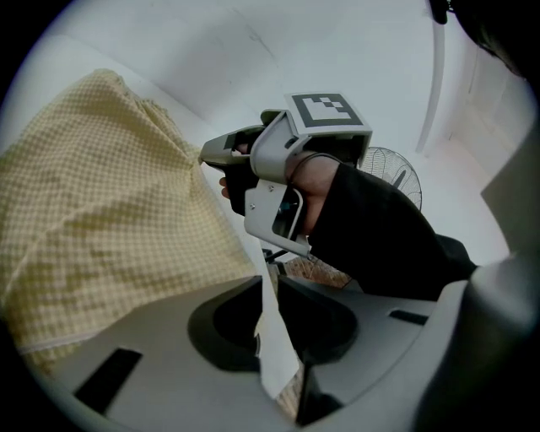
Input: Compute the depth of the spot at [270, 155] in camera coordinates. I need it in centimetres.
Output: 10.3
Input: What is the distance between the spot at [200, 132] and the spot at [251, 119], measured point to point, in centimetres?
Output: 18.8
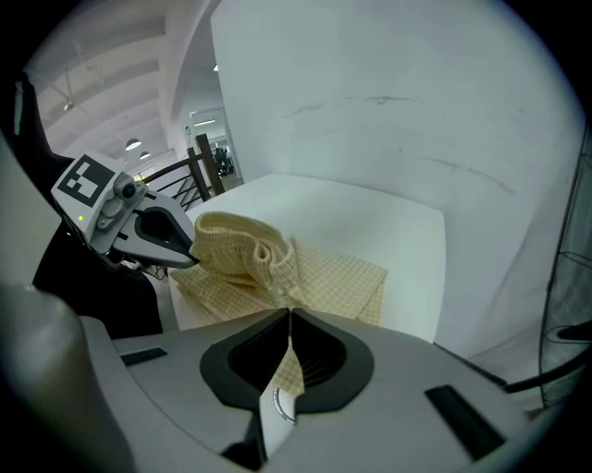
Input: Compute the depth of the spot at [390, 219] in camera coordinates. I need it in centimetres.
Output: 28.9
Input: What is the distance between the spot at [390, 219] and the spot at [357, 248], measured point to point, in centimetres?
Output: 13.6
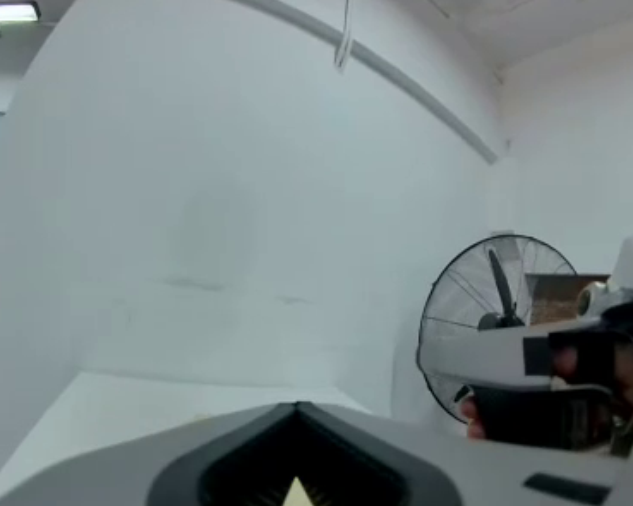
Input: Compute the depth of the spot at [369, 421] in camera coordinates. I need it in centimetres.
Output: 8.5
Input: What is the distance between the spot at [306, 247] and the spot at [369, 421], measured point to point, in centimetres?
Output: 73.9
